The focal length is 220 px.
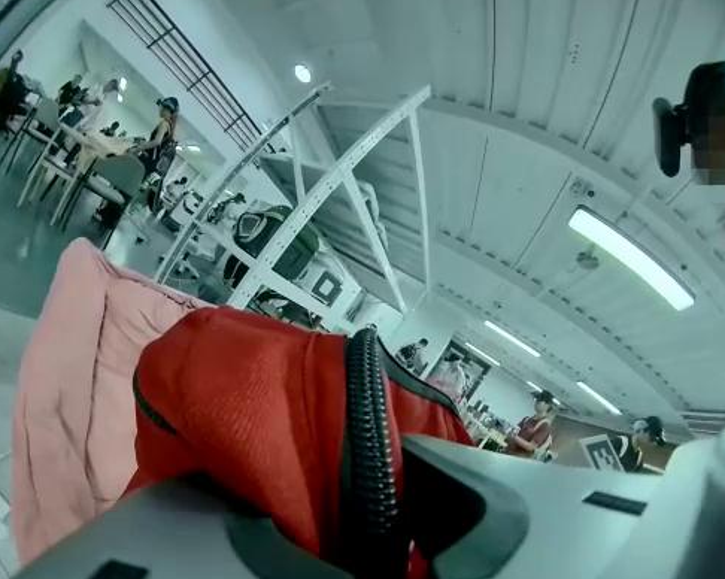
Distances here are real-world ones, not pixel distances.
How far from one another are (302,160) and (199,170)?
5.706 m

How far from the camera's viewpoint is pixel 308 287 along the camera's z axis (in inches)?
44.92

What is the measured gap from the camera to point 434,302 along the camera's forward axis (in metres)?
4.233

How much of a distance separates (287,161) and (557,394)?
18.624ft

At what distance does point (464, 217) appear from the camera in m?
2.636

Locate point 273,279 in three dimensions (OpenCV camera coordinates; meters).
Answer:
(-0.276, -0.034, 0.682)

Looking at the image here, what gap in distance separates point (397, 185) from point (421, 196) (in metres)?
0.171

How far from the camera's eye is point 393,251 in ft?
7.242

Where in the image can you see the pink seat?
[69, 372]

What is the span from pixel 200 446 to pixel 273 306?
206.8 centimetres

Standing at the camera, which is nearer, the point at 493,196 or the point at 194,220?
the point at 194,220

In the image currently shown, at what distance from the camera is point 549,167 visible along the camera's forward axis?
4.479 ft

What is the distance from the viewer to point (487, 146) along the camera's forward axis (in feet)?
5.386

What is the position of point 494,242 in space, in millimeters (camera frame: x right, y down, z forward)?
(1652, -629, 2607)

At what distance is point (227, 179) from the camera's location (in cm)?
89.9

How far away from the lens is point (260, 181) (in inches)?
205.80

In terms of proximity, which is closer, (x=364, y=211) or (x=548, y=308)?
(x=364, y=211)

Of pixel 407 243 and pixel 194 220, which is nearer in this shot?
pixel 194 220
